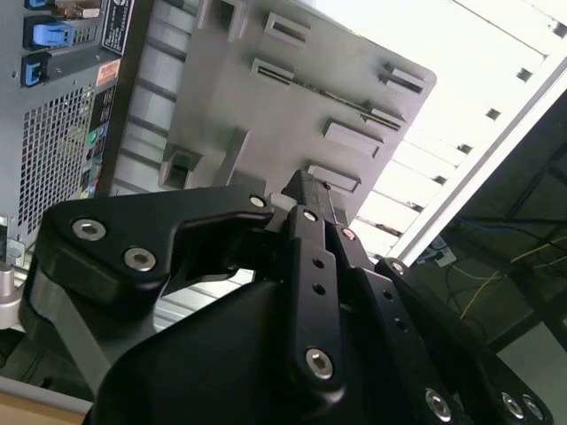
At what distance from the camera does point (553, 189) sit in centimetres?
121.0

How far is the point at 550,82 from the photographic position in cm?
31.7

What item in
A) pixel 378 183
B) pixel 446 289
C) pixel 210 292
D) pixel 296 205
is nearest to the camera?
pixel 296 205

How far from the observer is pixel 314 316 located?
0.076m

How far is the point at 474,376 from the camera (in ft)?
0.288

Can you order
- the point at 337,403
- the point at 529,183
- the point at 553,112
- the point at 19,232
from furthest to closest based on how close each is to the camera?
the point at 529,183 → the point at 553,112 → the point at 19,232 → the point at 337,403

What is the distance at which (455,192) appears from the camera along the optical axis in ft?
1.254

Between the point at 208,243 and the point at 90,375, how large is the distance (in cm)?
4.7

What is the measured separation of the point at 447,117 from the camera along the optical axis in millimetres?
339

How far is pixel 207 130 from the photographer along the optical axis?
0.348 metres

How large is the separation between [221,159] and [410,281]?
280mm

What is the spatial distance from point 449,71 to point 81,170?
13.72 inches

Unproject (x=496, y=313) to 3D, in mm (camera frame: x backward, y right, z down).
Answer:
(-1598, 986, 479)

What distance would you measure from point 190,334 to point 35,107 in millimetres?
215

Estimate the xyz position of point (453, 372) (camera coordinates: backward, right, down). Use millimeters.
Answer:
(-94, 46, 44)

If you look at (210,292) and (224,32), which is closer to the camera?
(224,32)

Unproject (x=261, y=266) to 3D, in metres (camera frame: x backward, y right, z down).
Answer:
(-0.117, -0.007, 0.019)

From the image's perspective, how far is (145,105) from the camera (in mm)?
344

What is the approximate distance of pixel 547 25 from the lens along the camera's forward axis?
29.5 cm

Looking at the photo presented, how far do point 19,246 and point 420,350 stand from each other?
27.7 centimetres

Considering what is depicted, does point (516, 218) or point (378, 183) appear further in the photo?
point (516, 218)

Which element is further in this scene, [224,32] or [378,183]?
[378,183]

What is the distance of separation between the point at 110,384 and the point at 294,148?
313mm
